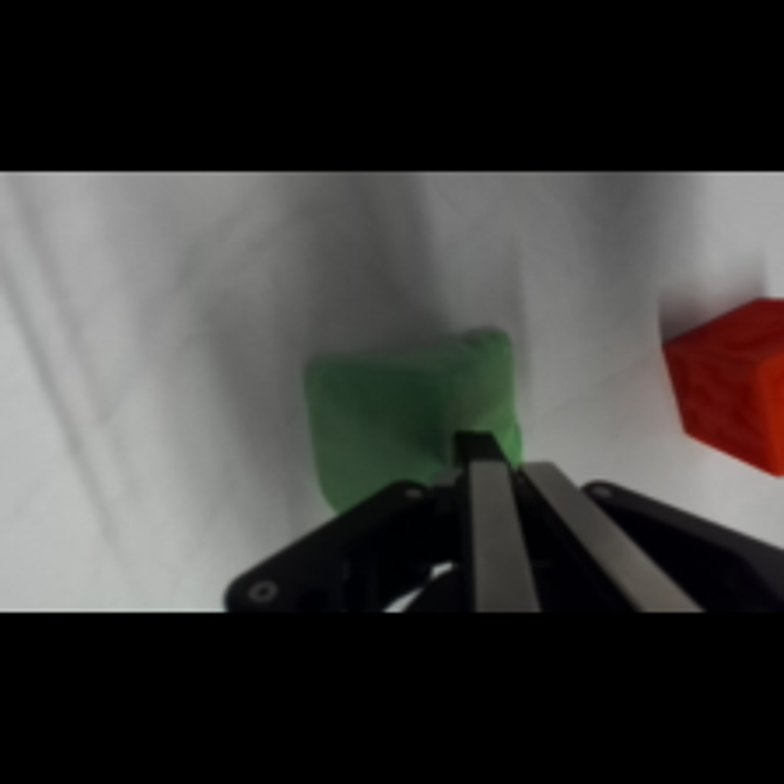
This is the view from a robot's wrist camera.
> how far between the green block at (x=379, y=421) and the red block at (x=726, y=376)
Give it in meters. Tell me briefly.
Around 0.153 meters.
